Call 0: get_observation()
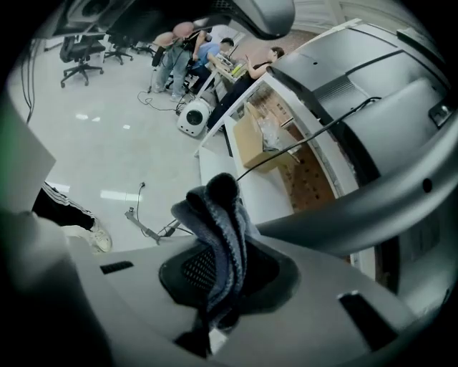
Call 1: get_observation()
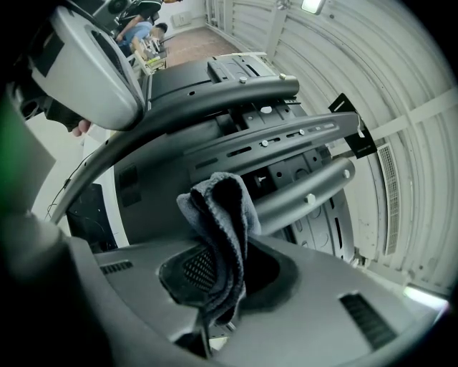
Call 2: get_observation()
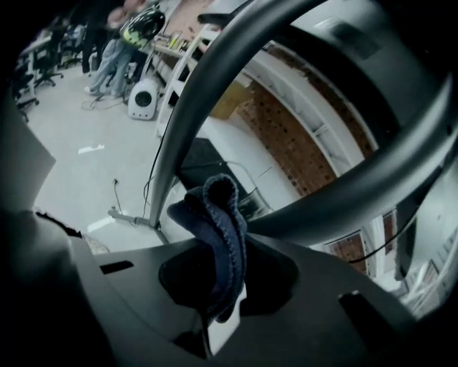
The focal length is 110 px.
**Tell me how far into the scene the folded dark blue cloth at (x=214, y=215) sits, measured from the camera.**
7.6 centimeters

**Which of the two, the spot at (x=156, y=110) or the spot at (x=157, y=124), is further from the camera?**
the spot at (x=156, y=110)

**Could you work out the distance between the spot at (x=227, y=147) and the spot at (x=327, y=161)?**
83.4 centimeters

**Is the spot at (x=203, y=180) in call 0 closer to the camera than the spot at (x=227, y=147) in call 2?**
no

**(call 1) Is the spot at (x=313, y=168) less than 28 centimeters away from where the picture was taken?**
yes

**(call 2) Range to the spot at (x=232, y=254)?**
7.4 centimeters

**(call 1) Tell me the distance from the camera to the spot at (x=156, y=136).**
15.7 centimeters

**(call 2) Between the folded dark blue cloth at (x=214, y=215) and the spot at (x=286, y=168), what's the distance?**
101.9 centimeters

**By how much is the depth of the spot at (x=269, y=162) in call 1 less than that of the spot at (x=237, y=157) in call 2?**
35.7 centimeters

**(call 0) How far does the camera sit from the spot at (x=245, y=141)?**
61.3 centimeters

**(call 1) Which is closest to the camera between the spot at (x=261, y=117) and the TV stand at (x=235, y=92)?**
the TV stand at (x=235, y=92)

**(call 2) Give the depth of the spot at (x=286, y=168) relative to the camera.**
93.9 centimeters

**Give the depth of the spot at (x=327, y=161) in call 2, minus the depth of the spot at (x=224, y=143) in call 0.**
-103.6 centimeters

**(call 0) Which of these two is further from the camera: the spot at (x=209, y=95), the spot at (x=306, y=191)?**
the spot at (x=209, y=95)

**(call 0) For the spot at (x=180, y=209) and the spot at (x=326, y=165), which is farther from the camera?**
the spot at (x=326, y=165)

